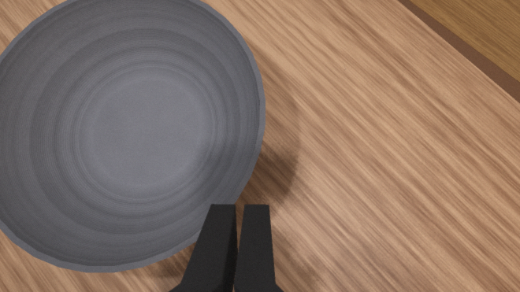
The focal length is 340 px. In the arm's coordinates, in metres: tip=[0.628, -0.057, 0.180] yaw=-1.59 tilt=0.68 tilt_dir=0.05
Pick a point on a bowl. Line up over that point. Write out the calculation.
Bowl: at (117, 127)
Where the gripper would land, going straight down: (265, 221)
Gap right in the image ≈ -0.094 m
Gap up in the image ≈ 0.055 m
Image right, in the arm's axes = (cos(yaw), sin(yaw)) = (cos(-1.59), sin(-1.59)) = (-0.019, -1.000)
Image up, in the arm's axes = (-sin(yaw), cos(yaw)) = (1.000, -0.019)
Move = gap right · image right + gap up · image up = -0.094 · (-0.019, -1.000) + 0.055 · (1.000, -0.019) = (0.057, 0.093) m
Target = tip + move = (0.628, -0.057) + (0.057, 0.093) = (0.685, 0.036) m
Distance to move = √(0.057² + 0.093²) = 0.109 m
Lined up to begin with (within 0.02 m)? 0.109 ≥ 0.02, so no
